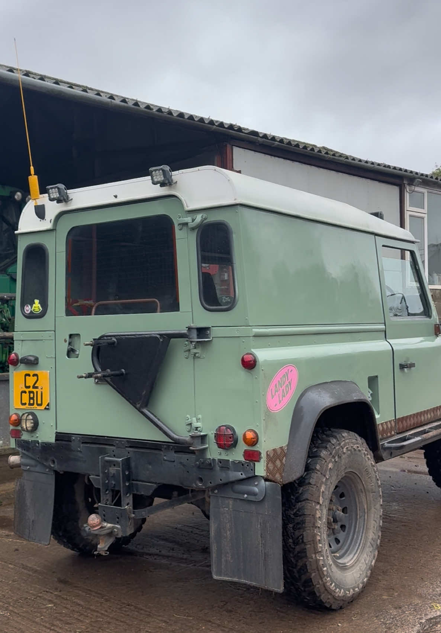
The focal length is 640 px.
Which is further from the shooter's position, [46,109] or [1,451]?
[46,109]

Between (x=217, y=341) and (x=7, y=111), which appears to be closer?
(x=217, y=341)

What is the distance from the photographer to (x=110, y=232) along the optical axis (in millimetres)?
3828

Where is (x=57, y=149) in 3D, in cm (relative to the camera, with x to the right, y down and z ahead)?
(-262, -269, 1037)

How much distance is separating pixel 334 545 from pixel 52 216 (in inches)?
103

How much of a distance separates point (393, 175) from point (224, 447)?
964 centimetres

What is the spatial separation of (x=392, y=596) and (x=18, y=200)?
8.32 meters

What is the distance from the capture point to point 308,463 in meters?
3.57

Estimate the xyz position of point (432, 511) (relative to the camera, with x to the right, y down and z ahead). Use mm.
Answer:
(1814, 1672, 5504)

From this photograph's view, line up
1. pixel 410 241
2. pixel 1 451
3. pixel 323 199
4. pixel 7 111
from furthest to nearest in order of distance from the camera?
pixel 7 111 > pixel 1 451 > pixel 410 241 > pixel 323 199

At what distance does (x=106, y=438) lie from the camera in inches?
146

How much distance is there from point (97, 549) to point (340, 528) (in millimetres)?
1527

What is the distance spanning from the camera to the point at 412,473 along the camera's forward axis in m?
6.86

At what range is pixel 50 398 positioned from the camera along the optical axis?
393 cm

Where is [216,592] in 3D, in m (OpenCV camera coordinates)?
(-0.02, 1.69, 3.93)

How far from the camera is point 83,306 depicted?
12.8 ft

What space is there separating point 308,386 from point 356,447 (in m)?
0.57

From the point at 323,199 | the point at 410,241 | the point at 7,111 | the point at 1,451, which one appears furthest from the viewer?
the point at 7,111

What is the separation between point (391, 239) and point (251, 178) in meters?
1.70

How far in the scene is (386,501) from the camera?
5789 millimetres

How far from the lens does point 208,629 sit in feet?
11.3

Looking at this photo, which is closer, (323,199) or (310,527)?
(310,527)

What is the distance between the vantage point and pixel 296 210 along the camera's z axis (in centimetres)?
381
